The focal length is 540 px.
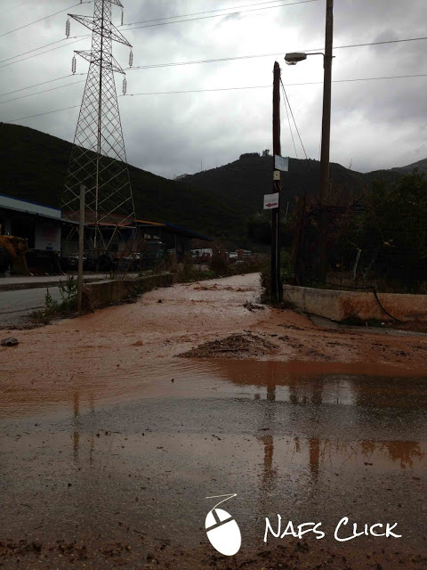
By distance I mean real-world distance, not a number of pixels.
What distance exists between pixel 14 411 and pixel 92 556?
2.55m

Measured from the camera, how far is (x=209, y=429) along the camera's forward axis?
14.2 ft

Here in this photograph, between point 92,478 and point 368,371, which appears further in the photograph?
point 368,371

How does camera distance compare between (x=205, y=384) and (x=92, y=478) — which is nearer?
(x=92, y=478)

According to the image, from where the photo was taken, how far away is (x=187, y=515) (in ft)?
9.52

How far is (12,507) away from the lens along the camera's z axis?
9.65ft

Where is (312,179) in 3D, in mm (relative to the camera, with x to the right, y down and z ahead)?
(8774, -9325, 47781)

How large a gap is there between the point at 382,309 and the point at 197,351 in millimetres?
4465

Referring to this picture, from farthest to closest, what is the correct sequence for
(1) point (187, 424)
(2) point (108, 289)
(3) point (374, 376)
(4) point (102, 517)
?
(2) point (108, 289), (3) point (374, 376), (1) point (187, 424), (4) point (102, 517)

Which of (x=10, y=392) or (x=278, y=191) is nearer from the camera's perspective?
(x=10, y=392)

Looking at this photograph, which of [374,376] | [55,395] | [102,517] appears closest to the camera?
[102,517]

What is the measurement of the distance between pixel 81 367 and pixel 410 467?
4110 mm

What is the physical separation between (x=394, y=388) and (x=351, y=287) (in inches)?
196

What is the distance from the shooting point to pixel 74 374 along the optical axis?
6.18 meters

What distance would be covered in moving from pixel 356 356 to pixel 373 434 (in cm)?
342

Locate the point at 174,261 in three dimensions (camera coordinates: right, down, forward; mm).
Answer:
(-1590, -968, 22188)

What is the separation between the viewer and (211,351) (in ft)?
24.8

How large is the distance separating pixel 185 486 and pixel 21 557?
1039mm

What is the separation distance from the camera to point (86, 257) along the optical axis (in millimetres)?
32031

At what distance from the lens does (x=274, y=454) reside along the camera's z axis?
12.5 feet

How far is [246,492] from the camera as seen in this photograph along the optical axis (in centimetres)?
318

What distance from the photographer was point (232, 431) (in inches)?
168

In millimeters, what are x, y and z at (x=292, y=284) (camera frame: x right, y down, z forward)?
(1830, -10, 12555)
